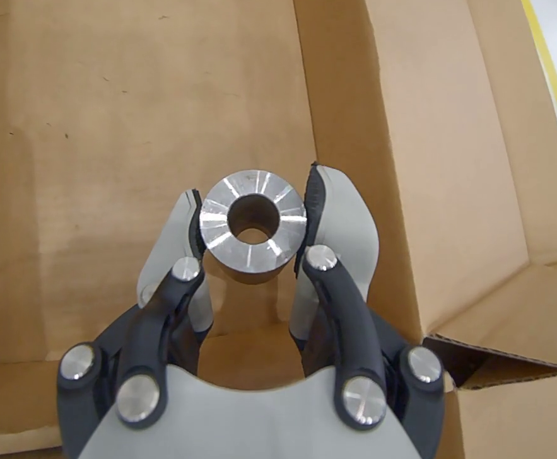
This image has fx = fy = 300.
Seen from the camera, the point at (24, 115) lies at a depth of fifteen centimetres.
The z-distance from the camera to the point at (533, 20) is one hundred twenty-four centimetres.
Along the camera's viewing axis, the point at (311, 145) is twenty centimetres out.
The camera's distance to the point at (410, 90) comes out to sixteen centimetres.
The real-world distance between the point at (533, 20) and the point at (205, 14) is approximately one hundred eighty-two centimetres.
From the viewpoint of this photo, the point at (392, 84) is fifteen centimetres away.
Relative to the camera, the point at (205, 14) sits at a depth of eighteen centimetres.
